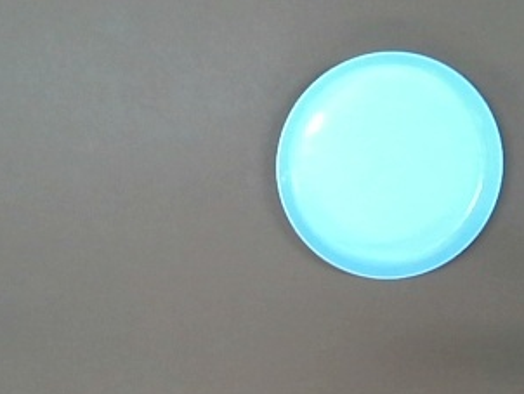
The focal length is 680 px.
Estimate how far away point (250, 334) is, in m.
0.614
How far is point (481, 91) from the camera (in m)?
0.556
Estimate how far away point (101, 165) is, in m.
0.598
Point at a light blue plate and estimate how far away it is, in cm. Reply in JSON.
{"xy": [389, 158], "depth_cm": 56.7}
